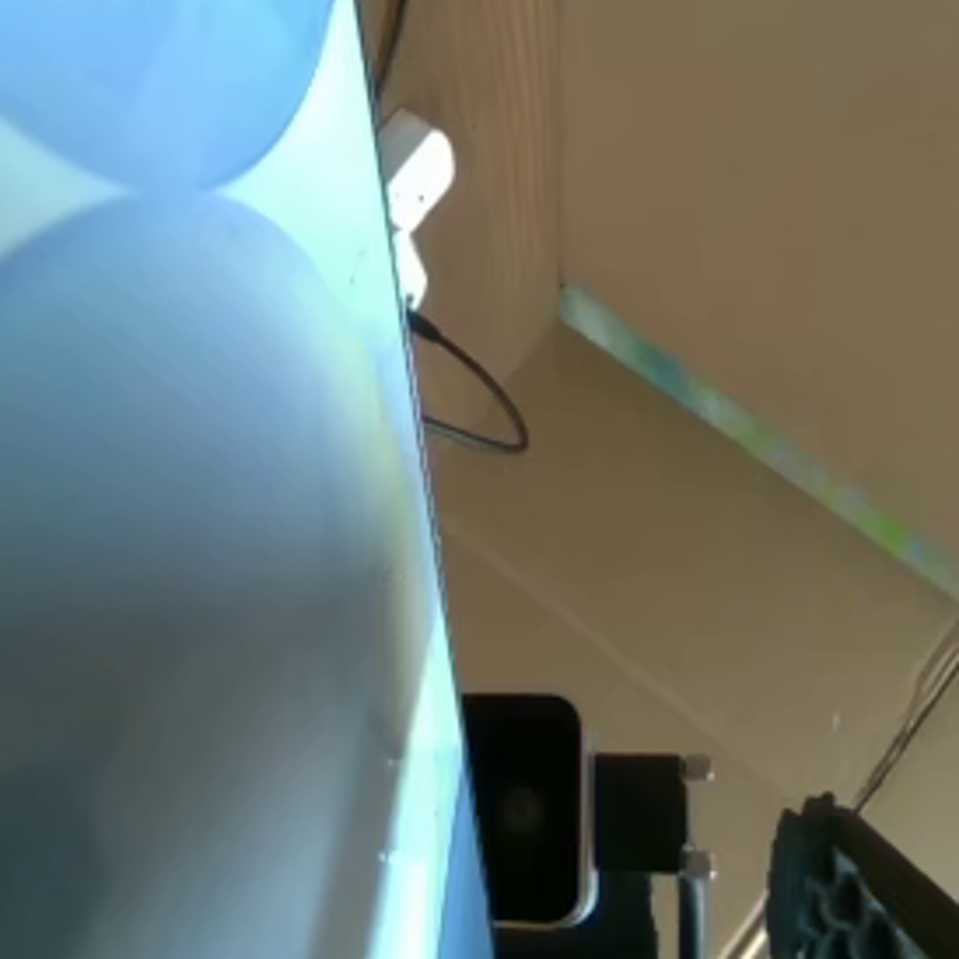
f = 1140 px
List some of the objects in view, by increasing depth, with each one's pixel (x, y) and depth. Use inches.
1. white plastic adapter: [418, 162], 21.9 in
2. brown cardboard panel: [729, 596], 38.0 in

